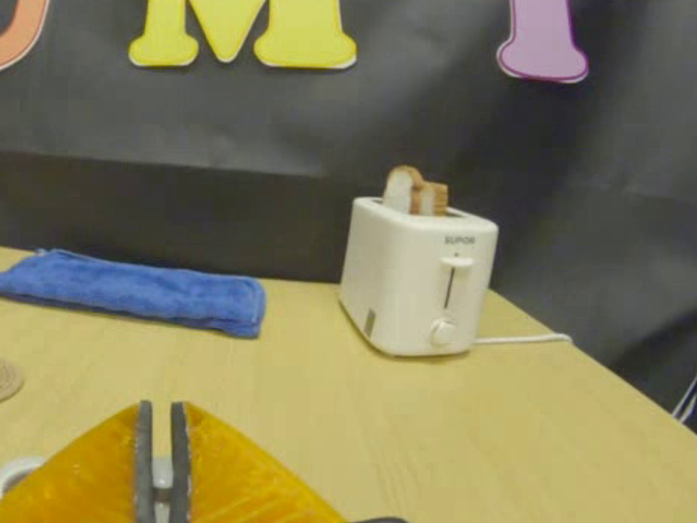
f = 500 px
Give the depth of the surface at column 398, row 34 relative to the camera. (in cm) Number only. 63.8
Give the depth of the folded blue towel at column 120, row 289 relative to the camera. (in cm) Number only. 53.1
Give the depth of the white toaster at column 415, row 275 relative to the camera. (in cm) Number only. 50.3
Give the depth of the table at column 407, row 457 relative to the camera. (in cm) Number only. 34.4
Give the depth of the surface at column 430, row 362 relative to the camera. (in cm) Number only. 53.0
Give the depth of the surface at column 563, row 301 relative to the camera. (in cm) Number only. 75.7
